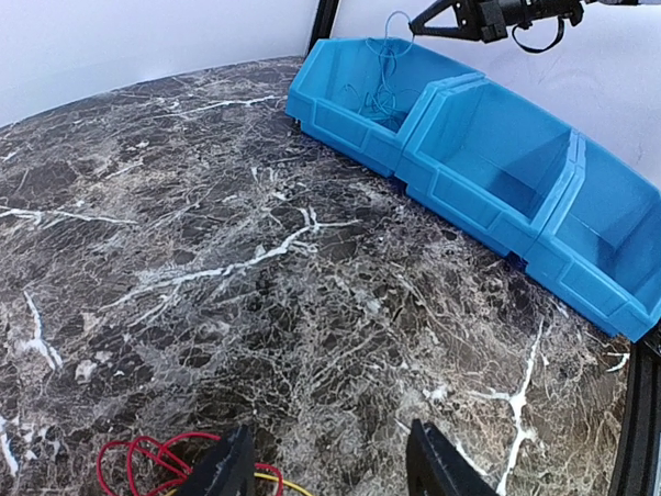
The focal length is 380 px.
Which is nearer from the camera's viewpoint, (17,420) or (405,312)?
(17,420)

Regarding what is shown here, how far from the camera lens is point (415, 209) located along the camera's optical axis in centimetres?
38.0

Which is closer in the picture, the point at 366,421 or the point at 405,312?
the point at 366,421

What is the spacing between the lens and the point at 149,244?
0.871 ft

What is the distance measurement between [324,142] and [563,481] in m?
0.40

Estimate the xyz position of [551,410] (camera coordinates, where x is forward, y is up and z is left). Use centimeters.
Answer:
(23.6, -12.5, -17.0)

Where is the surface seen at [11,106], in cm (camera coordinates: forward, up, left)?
(34.6, 18.5, 41.9)

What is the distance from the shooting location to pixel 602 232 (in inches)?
17.56

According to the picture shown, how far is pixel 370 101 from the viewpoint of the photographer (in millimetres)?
537

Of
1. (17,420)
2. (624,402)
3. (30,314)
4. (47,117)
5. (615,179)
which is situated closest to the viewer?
(17,420)

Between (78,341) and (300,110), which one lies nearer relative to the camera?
(78,341)

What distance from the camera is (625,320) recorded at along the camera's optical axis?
0.28 m

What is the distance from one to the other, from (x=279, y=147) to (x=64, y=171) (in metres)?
0.23

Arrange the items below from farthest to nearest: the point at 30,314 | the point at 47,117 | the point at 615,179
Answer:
the point at 615,179
the point at 47,117
the point at 30,314

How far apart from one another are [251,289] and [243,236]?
53 mm

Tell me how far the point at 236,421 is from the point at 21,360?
14.3cm

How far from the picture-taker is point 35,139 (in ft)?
1.06

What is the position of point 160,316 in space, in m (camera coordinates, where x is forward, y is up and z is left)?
(0.225, -0.045, 0.110)

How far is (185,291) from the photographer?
244mm

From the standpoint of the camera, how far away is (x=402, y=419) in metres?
0.21

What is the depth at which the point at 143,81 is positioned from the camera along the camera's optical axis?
468 millimetres

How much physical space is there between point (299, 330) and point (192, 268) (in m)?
0.09

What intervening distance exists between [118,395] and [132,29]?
49.9cm
